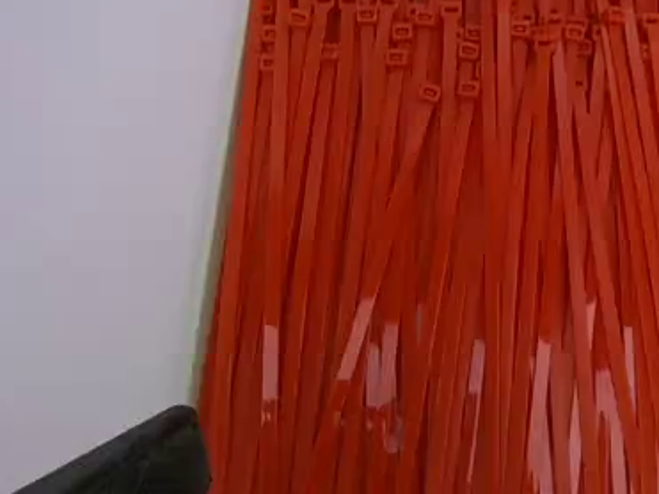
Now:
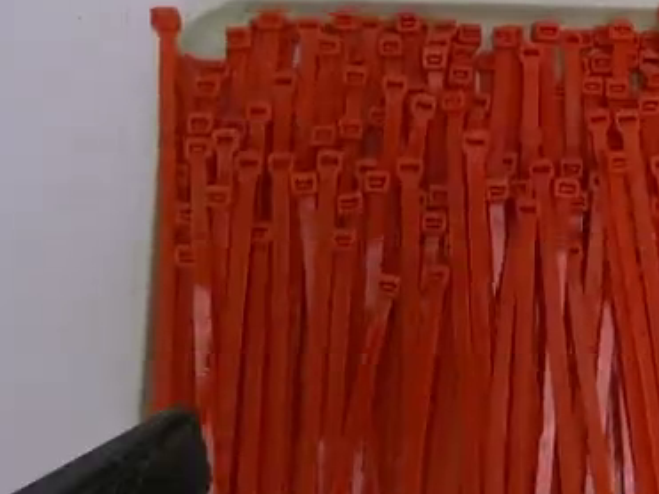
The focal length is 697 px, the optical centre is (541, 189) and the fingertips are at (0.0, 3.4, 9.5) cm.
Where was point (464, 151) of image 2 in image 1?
out of view
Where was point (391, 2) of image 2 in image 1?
out of view
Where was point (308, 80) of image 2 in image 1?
out of view
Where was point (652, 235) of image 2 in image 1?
[644, 74]
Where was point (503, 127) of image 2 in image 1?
out of view
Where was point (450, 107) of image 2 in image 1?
out of view
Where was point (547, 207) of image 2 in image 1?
[560, 44]
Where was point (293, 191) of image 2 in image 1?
[358, 20]
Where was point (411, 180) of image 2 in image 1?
[451, 19]
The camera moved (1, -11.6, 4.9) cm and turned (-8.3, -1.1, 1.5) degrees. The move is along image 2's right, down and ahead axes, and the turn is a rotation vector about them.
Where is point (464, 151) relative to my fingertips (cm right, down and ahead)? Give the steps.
Match in image 1: out of view, so can't triangulate
Depth by eye ≈ 25.1 cm
Right of the camera = (x − centre x) × depth / focal length = (464 − 541) × 25.1 / 697 = -2.8 cm
Down from the camera = (y − centre y) × depth / focal length = (151 − 189) × 25.1 / 697 = -1.4 cm
From the fingertips = (right, down, depth) − fingertips = (-2.8, -1.4, 25.1) − (0.0, 3.4, 9.5) = (-2.8, -4.8, 15.6) cm
Between the fingers? no
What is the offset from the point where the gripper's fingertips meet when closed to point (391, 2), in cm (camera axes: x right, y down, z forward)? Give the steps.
Match in image 1: out of view, so can't triangulate
Depth by eye ≈ 26.6 cm
Right of the camera = (x − centre x) × depth / focal length = (391 − 541) × 26.6 / 697 = -5.7 cm
Down from the camera = (y − centre y) × depth / focal length = (2 − 189) × 26.6 / 697 = -7.1 cm
From the fingertips = (right, down, depth) − fingertips = (-5.7, -7.1, 26.6) − (0.0, 3.4, 9.5) = (-5.7, -10.5, 17.1) cm
Between the fingers? no
